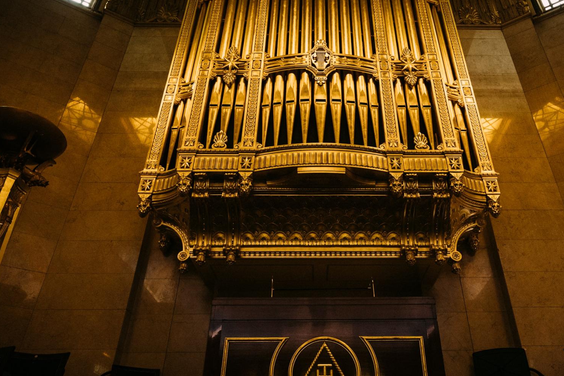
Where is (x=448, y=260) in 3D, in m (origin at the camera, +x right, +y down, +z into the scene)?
(2.06, 0.90, 5.76)

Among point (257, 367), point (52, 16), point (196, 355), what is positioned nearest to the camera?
point (257, 367)

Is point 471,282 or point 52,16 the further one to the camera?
point 52,16

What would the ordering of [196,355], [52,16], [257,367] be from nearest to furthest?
[257,367]
[196,355]
[52,16]

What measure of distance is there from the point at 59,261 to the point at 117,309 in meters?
1.19

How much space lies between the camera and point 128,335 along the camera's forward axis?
6458 millimetres

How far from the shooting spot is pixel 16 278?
661 cm

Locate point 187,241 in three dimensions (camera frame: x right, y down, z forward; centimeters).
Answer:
(-112, 64, 587)

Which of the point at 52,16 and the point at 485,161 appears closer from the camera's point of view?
the point at 485,161

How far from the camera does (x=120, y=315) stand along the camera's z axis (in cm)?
638

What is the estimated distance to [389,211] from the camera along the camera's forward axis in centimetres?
568

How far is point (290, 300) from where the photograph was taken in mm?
5572

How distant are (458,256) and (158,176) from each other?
371 cm

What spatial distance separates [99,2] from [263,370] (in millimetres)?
8054

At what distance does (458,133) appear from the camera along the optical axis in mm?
6125

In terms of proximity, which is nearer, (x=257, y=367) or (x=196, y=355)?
(x=257, y=367)

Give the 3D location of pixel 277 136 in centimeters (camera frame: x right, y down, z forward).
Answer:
(-5, -62, 590)

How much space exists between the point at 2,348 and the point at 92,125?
197 inches

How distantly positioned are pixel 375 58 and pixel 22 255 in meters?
5.53

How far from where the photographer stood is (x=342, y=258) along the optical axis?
5.66m

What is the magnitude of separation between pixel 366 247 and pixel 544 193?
10.9 ft

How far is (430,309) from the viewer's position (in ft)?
17.7

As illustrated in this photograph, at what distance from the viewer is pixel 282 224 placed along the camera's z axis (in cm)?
578
